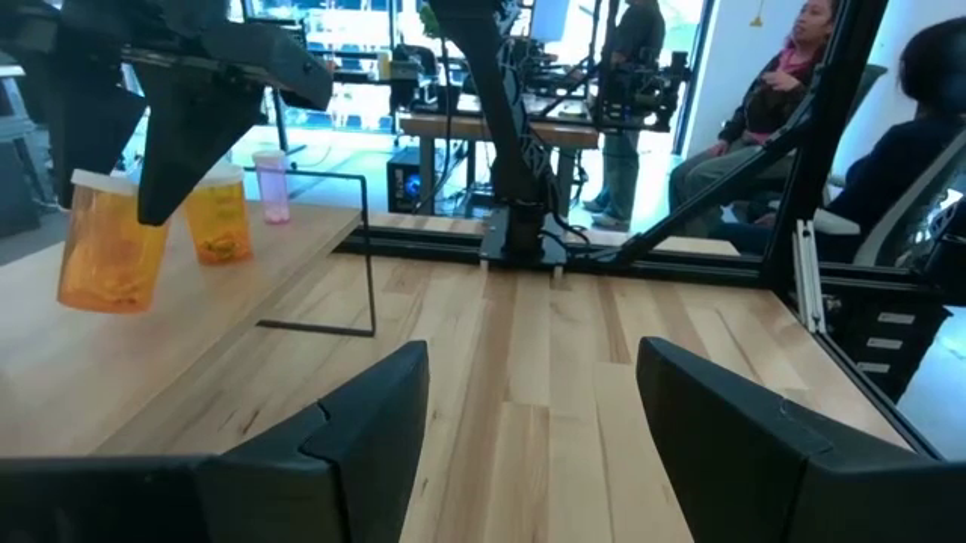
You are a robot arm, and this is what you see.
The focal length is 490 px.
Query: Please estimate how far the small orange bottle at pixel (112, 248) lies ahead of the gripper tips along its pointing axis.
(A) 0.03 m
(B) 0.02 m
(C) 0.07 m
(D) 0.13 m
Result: (D)
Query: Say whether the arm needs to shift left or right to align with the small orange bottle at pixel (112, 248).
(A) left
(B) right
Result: (A)
